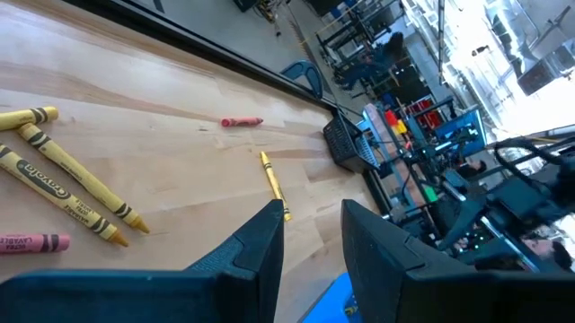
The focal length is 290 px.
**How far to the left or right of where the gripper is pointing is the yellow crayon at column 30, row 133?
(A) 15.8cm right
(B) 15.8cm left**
B

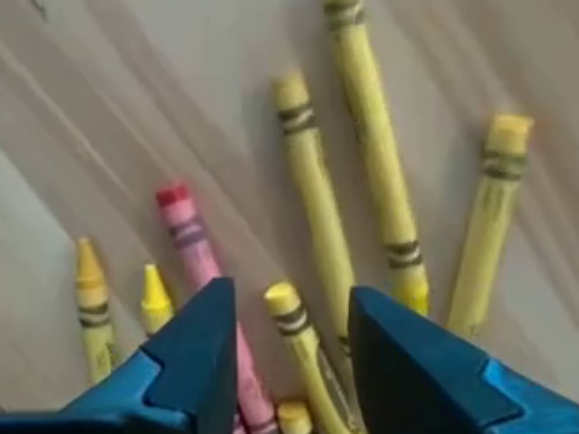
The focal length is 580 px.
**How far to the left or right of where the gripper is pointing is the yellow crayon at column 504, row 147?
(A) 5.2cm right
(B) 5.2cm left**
A

